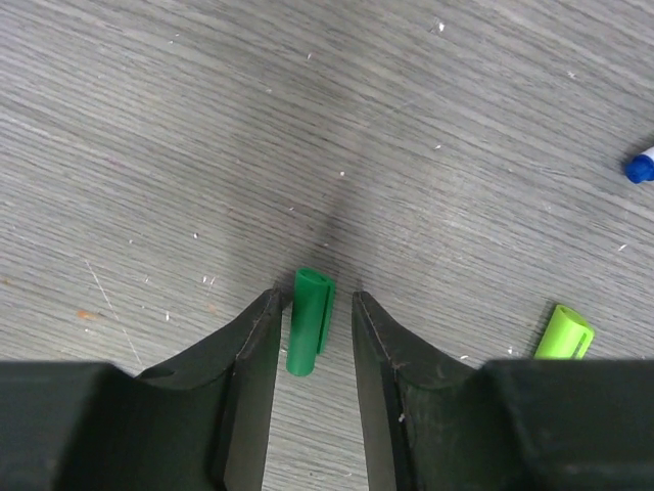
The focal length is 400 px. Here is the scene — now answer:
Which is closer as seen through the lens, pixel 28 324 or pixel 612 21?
pixel 612 21

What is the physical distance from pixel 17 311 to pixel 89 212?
0.173ft

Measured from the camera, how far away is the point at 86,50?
122 millimetres

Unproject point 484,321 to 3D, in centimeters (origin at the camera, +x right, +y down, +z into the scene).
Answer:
(6.4, 2.8, 15.7)

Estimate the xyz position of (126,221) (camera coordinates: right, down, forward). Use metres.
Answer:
(-0.069, -0.010, 0.141)

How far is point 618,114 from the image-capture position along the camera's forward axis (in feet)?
0.428

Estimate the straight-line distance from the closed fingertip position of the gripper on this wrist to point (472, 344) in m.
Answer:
0.067

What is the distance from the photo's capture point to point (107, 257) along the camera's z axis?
14.5 cm

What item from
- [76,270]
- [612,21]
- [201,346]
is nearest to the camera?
[201,346]

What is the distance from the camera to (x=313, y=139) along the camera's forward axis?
13.2 cm

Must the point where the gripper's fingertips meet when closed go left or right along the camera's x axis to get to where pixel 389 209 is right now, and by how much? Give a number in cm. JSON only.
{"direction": "right", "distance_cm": 2.6}

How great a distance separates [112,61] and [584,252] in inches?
6.84

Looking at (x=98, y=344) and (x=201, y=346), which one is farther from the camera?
(x=98, y=344)

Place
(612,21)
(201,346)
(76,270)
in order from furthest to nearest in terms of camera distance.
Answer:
(76,270) → (612,21) → (201,346)

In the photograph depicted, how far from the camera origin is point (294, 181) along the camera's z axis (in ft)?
0.449

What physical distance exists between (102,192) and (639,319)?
0.208 metres

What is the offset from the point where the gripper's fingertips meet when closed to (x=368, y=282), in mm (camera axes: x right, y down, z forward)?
(20, -6, 1)

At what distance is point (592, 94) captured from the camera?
0.421 feet

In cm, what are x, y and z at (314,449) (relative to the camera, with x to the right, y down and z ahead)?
(-0.3, 8.9, 17.9)

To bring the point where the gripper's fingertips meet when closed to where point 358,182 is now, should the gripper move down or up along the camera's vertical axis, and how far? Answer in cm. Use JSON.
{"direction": "up", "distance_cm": 4.1}

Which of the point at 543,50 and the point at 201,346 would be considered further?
the point at 543,50

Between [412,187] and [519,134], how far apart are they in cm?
3.9

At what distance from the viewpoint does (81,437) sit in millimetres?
31

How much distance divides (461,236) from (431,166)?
0.028 m

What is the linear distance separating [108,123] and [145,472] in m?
0.120

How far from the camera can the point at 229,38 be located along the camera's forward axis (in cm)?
12.1

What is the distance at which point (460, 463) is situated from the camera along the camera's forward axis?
0.044 meters
